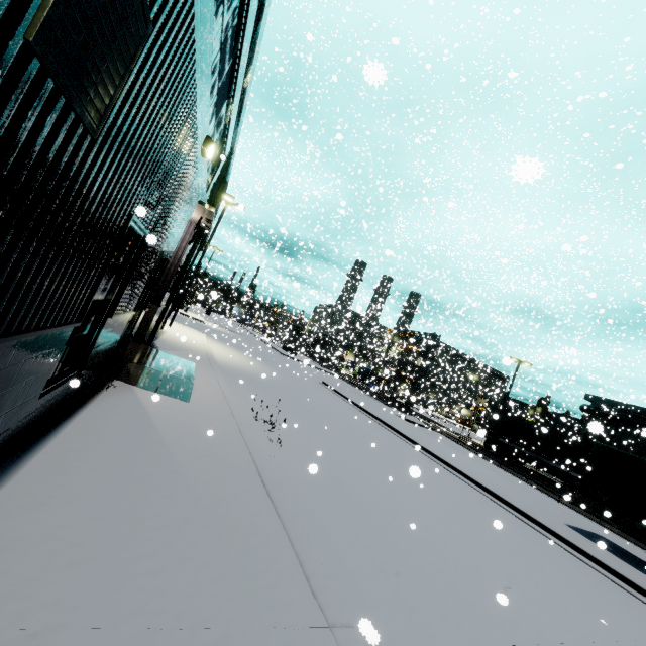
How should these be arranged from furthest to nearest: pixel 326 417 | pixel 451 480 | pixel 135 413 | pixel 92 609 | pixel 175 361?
pixel 326 417 > pixel 451 480 > pixel 175 361 > pixel 135 413 > pixel 92 609

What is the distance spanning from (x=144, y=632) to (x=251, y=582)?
3.87 ft

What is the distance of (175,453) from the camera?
554 centimetres

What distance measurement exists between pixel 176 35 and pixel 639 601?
15.6 m

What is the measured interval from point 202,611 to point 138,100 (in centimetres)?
468

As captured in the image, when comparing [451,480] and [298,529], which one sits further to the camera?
[451,480]

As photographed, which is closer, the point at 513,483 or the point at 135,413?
the point at 135,413

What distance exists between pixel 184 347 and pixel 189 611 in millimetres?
14636

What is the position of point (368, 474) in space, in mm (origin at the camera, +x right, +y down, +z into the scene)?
(1384, 4578, 9734)

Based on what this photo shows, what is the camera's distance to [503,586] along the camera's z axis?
21.0ft

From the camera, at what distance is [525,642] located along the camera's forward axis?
496cm

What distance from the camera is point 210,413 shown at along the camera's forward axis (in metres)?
8.30

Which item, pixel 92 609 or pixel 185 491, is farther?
pixel 185 491

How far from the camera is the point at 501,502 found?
13211 mm

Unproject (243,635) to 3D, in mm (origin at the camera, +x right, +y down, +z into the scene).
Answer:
(-706, 2783, 2877)

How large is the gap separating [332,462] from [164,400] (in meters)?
4.95

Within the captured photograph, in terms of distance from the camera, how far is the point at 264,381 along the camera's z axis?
60.3ft

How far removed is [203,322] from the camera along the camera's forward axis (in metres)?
42.5

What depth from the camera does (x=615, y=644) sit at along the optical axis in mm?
6055

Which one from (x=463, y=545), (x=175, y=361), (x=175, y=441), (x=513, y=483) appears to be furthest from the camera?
(x=513, y=483)

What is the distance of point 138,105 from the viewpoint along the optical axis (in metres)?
2.98

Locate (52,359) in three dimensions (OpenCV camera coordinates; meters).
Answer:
(-3.16, 0.43, 3.78)

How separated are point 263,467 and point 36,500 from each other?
3.66 meters
